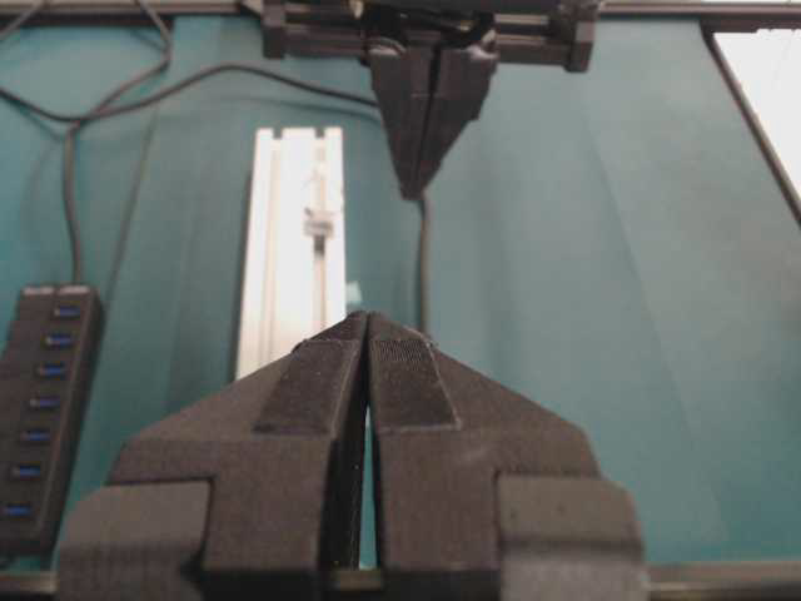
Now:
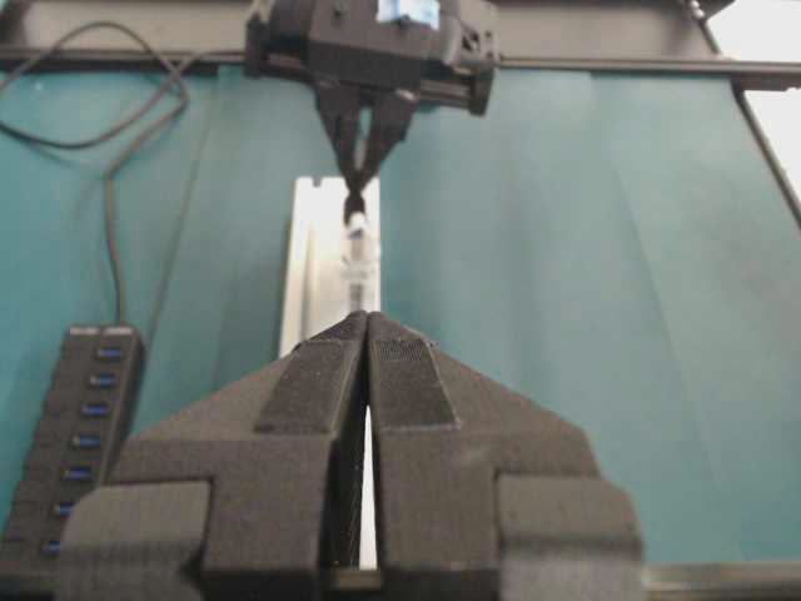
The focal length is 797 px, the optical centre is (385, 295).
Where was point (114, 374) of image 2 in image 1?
[71, 334]
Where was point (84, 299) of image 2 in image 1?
[39, 259]
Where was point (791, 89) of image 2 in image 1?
[761, 30]
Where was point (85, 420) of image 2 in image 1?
[42, 381]
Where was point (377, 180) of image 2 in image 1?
[339, 130]
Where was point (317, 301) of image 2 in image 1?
[279, 251]
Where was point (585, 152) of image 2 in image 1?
[554, 98]
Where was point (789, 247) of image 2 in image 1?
[761, 189]
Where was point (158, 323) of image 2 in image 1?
[117, 281]
